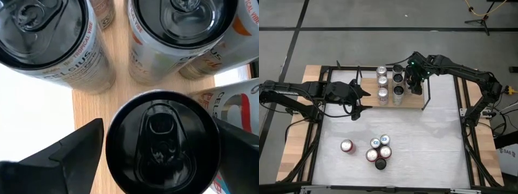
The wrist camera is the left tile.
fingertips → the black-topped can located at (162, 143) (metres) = 0.03
